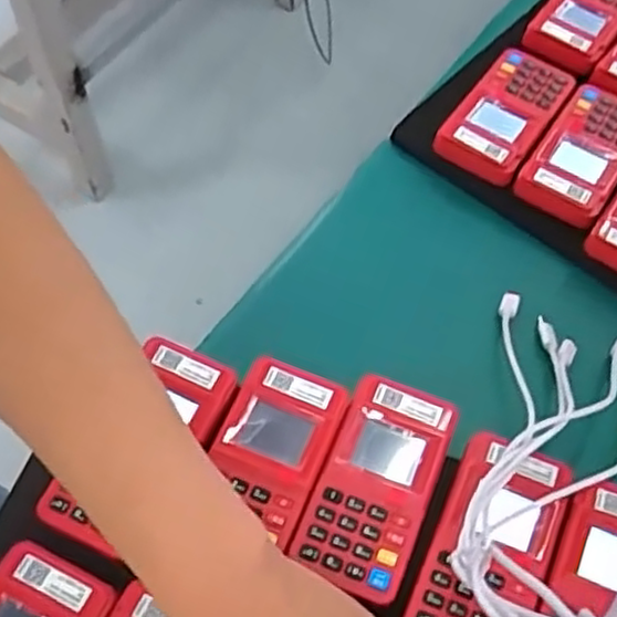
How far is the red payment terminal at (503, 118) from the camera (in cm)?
56.1
